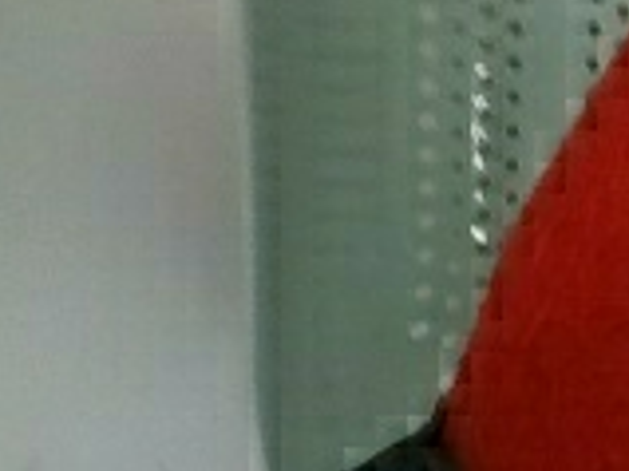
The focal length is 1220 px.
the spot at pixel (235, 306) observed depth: 0.283 meters
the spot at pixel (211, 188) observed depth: 0.286 meters
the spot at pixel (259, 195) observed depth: 0.283 meters
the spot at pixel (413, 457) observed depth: 0.141 meters
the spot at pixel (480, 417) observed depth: 0.145 meters
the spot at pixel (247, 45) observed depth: 0.290 meters
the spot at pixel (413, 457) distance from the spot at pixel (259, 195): 0.149 meters
